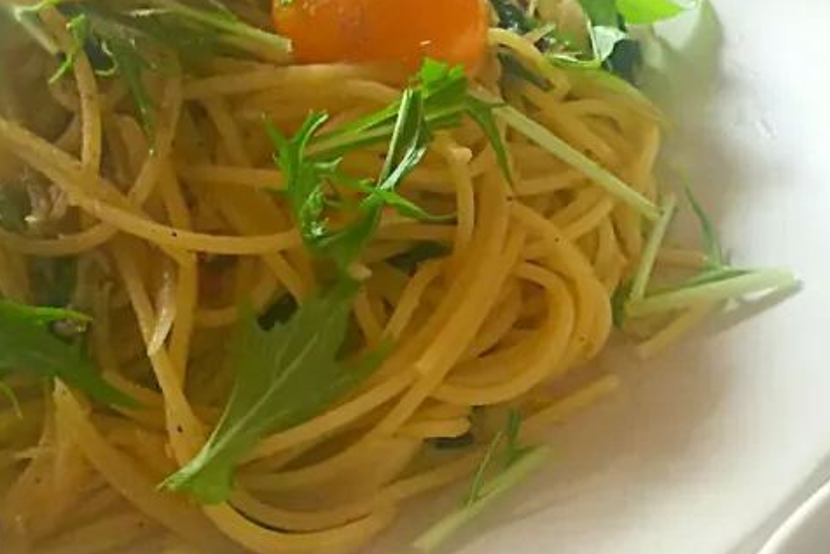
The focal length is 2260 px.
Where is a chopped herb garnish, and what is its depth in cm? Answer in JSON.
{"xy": [273, 387], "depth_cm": 29.8}
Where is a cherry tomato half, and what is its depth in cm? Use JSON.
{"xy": [388, 6], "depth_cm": 30.3}
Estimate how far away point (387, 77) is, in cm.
30.9
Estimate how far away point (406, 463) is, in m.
0.311
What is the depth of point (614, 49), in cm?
34.3
